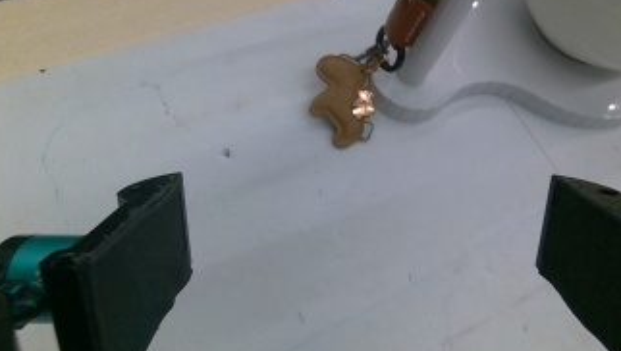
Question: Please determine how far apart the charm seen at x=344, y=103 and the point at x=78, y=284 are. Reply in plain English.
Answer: Somewhere around 213 millimeters.

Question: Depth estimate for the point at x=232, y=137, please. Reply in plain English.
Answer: 252 millimeters, roughly.

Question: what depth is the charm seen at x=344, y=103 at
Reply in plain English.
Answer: About 258 millimeters from the camera.

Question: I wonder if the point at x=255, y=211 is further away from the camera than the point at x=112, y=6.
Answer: no

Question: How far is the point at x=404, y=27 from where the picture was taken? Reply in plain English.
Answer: The point at x=404, y=27 sits about 216 millimeters away.

